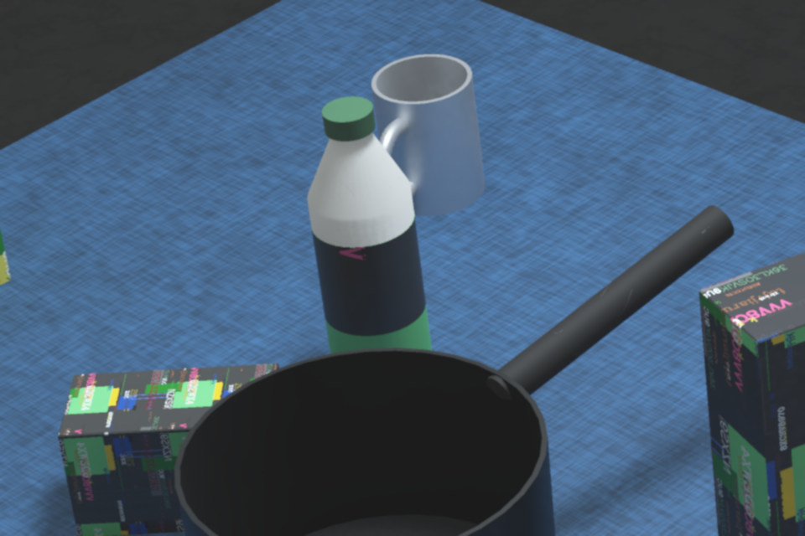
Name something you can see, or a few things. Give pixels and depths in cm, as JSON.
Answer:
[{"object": "bottle", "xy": [366, 238], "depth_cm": 198.9}]

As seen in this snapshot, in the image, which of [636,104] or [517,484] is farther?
[636,104]

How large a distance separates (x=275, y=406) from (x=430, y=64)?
1.370ft

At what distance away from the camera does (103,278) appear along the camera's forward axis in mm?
2210

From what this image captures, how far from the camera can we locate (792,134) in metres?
2.267

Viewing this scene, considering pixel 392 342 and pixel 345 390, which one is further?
pixel 392 342

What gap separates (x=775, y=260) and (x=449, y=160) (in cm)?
22.6

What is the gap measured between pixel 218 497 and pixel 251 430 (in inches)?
1.64

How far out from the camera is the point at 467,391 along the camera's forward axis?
1882 mm

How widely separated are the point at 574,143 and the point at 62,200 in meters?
0.348

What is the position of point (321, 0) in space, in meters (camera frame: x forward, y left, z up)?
(2.509, 0.060, 0.198)

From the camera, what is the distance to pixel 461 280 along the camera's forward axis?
84.99 inches

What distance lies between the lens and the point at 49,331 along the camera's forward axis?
2.163m

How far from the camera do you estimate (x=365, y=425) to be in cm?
191.6

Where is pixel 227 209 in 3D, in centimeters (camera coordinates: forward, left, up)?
(226.7, 11.6, 3.9)

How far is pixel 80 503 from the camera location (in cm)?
195.6

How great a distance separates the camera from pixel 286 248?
87.26 inches

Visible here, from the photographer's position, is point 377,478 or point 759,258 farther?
point 759,258
